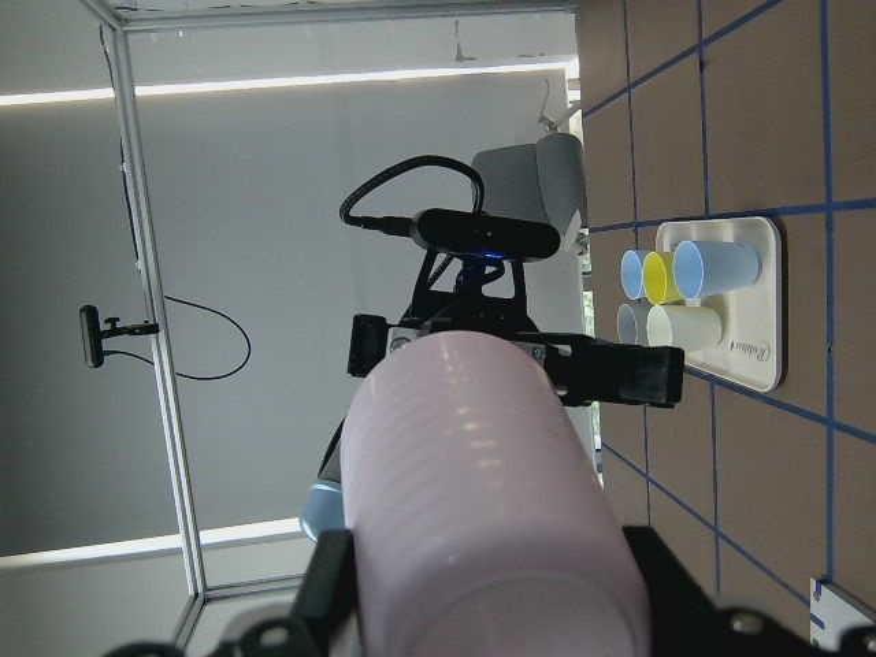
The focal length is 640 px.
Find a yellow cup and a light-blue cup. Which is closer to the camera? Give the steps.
Yellow cup: pixel (661, 290), depth ≈ 91.0 cm
Light-blue cup: pixel (706, 267), depth ≈ 78.2 cm
Comparison: 78.2 < 91.0
Closer to the camera: light-blue cup
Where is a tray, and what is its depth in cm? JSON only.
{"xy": [746, 356], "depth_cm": 85.1}
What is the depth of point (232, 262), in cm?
209.4
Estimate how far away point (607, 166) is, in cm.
124.3
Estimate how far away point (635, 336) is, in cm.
101.9
